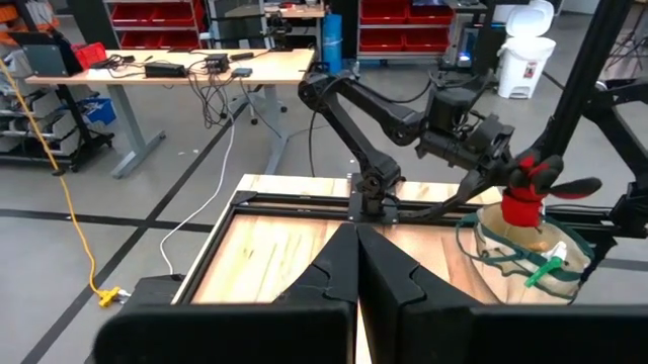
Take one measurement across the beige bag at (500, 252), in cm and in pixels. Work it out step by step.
Physical size ≈ 26.0 cm
Endpoints: (457, 241), (581, 274)
Size in pixels = sqrt((581 - 457)^2 + (274 - 241)^2) = 128 px
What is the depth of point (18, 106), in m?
2.380
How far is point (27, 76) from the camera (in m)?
2.135
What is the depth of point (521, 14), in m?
3.342
